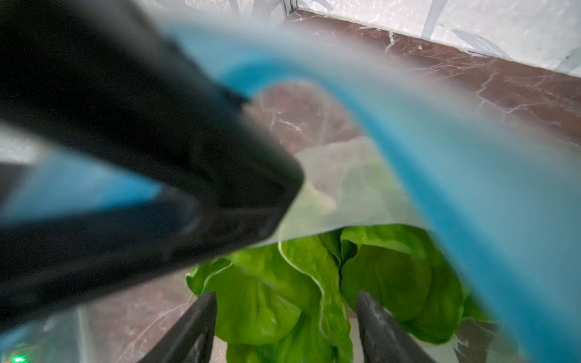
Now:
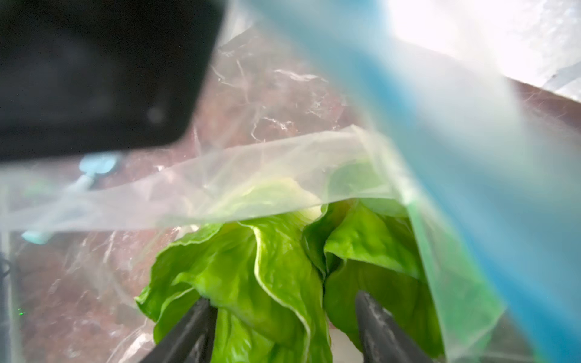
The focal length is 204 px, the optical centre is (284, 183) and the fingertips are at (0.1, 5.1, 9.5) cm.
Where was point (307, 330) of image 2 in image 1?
[322, 292]
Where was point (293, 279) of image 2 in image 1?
[310, 257]
